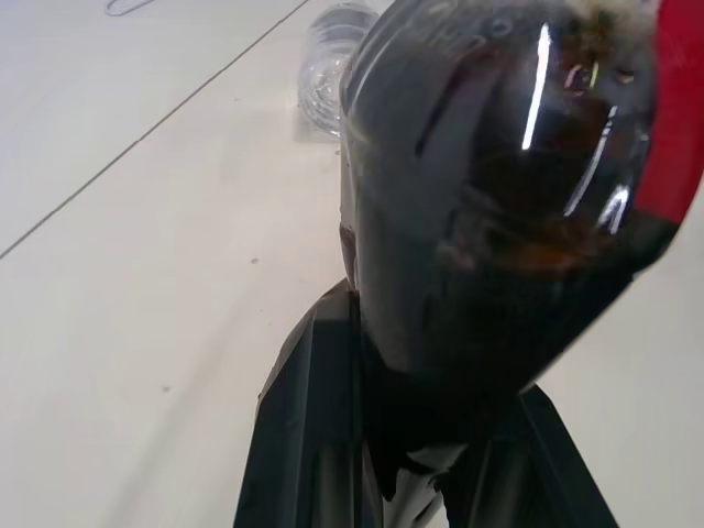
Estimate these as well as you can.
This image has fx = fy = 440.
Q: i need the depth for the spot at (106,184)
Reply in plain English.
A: From the lens, the spot at (106,184) is about 0.280 metres away.
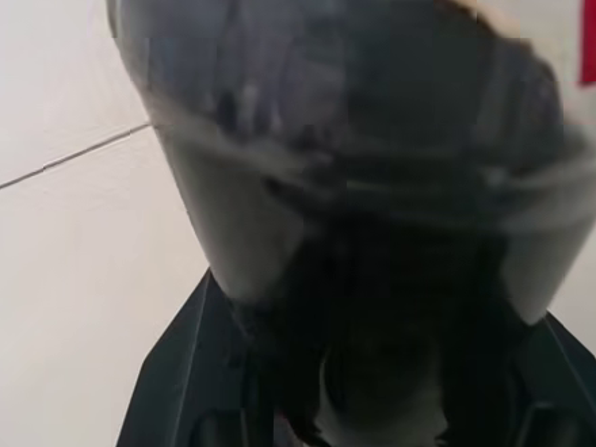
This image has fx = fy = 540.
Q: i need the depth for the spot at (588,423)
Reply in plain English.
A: From the lens, the spot at (588,423) is about 0.063 metres away.
